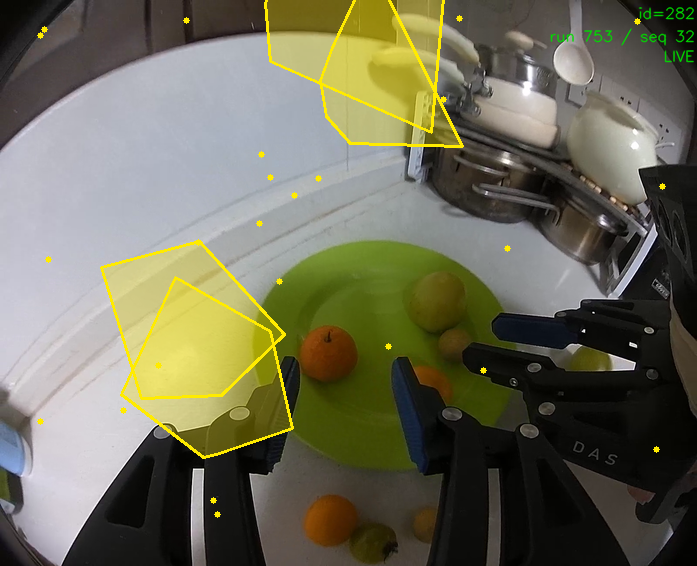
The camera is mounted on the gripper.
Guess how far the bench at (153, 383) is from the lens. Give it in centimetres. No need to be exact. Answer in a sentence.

The distance from the camera to the bench at (153, 383) is 19 cm.

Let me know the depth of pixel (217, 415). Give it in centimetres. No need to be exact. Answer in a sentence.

From where the picture was taken, pixel (217, 415) is about 18 cm away.

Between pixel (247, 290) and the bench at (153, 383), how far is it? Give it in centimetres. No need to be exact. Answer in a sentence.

As the crow flies, the bench at (153, 383) to pixel (247, 290) is 14 cm.

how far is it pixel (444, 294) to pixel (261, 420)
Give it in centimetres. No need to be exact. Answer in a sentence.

A string stretched from pixel (444, 294) to pixel (261, 420) would measure 16 cm.

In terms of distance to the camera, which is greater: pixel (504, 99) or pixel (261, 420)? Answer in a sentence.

Ranking pixel (504, 99) and pixel (261, 420) by depth, the farther comes out as pixel (504, 99).

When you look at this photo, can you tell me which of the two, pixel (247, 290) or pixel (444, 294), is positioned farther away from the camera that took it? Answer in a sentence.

Comparing pixel (247, 290) with pixel (444, 294), the object at greater depth is pixel (247, 290).

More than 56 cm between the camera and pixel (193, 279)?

No

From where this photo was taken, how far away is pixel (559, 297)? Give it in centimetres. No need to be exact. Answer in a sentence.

The distance between the camera and pixel (559, 297) comes out to 26 cm.

